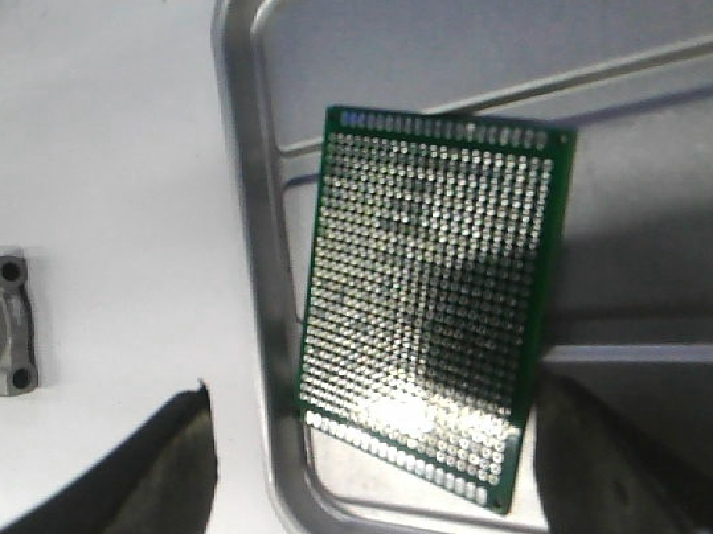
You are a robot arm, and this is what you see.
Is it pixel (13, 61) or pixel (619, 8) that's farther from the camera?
Pixel (13, 61)
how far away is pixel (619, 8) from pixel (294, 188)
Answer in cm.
8.3 cm
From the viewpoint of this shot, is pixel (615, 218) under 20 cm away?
Yes
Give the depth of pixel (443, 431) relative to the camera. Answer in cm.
14.2 cm
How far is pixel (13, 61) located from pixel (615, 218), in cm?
22.6 cm
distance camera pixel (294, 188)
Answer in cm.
16.4 cm
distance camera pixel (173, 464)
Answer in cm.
9.6 cm
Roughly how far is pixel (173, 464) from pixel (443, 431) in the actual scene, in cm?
6.5 cm
